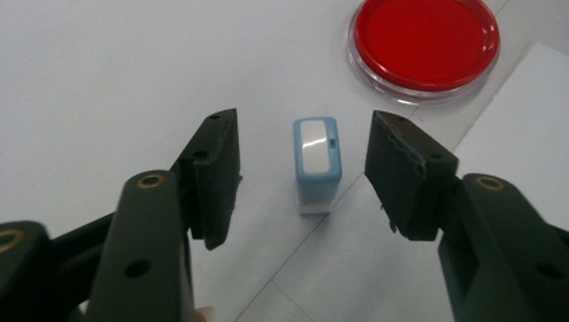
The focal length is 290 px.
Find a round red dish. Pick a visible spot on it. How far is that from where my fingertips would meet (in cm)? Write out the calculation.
Where the fingertips would meet: pixel (297, 148), depth ≈ 10.8 cm
Round red dish: pixel (427, 40), depth ≈ 15.8 cm
Ahead = object depth − fingertip depth = 15.8 − 10.8 = 5.0 cm
Right of the fingertips ≈ 7.3 cm
Down from the fingertips ≈ -6.1 cm
Total distance = √(ahead² + right² + down²) = √(5.0² + 7.3² + (-6.1)²) = 10.7 cm
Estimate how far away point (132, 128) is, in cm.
17.0
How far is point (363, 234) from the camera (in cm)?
13.9
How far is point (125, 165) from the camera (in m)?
0.162
